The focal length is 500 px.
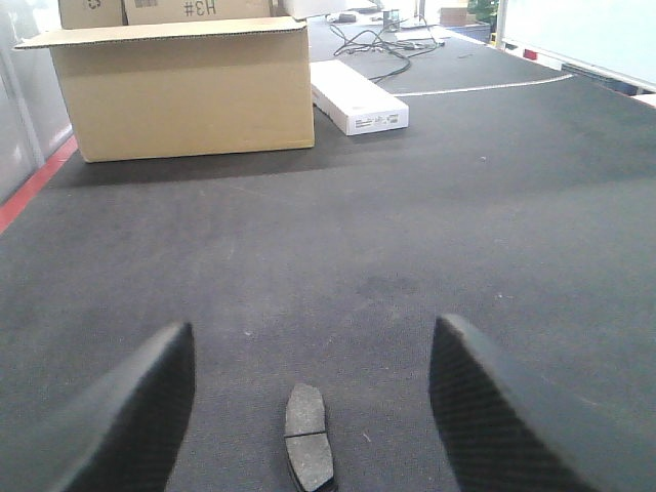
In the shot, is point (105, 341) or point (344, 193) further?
point (344, 193)

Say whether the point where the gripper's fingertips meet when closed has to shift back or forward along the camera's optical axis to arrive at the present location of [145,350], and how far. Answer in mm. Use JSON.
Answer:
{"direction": "back", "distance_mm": 22}

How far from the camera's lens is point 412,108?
1224 mm

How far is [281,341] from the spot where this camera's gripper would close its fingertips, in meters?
0.404

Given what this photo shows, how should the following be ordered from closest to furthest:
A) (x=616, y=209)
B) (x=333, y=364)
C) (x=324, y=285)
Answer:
(x=333, y=364) → (x=324, y=285) → (x=616, y=209)

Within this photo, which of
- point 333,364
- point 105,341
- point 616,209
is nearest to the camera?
point 333,364

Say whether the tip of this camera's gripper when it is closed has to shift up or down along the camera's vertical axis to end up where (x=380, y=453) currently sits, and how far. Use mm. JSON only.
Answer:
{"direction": "down", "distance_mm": 148}

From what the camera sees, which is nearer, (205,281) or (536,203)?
(205,281)

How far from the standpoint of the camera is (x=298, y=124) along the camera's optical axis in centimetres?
98.8

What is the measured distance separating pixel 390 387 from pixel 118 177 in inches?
26.93

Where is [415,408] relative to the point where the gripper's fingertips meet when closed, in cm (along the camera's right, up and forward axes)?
(8.3, -12.6, 31.0)

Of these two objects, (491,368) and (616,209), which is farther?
(616,209)

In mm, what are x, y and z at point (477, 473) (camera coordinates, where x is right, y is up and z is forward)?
(30, -47, 95)

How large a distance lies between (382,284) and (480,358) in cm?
49.7

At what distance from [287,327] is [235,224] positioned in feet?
0.836

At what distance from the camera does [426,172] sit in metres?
0.873

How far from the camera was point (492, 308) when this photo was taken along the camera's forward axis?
0.541m

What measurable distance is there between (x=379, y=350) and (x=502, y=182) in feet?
1.455

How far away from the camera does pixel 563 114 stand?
1.110 m

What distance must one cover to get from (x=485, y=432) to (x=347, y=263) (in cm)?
54.1

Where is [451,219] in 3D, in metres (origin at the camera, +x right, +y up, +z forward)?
(0.191, 0.006, 0.719)

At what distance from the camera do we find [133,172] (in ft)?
3.114

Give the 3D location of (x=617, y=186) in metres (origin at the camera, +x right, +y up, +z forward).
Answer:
(0.462, 0.058, 0.786)

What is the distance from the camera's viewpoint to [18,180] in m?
0.973

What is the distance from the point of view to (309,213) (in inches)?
29.98

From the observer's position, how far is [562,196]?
0.764 metres

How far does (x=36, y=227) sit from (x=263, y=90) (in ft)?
1.478
